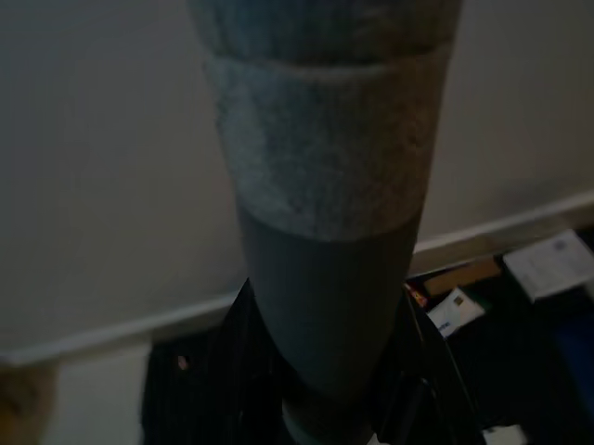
1. Find the distance between point (140, 405) and the thick grey pole at pixel (325, 213). Measure in cm. Answer in JSON.
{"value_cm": 91}
2. Can you see whether point (295, 327) or point (471, 270) is farther from the camera? Answer in JSON.
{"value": "point (471, 270)"}
3. what is distance of the thick grey pole at pixel (325, 213) to the camera
Measure in cm. Answer in JSON.
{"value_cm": 5}
4. Check whether the distance from the camera to point (306, 375) exceeds 20 cm. Answer in JSON.
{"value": false}
5. Please tell me the depth of point (49, 403) as seen from the camera. Measure in cm. Answer in JSON.
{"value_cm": 87}
6. closer to camera: point (285, 150) or point (487, 308)? Answer in JSON.
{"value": "point (285, 150)"}
7. Give me the depth of point (140, 405). Measure in cm. Answer in JSON.
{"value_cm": 80}
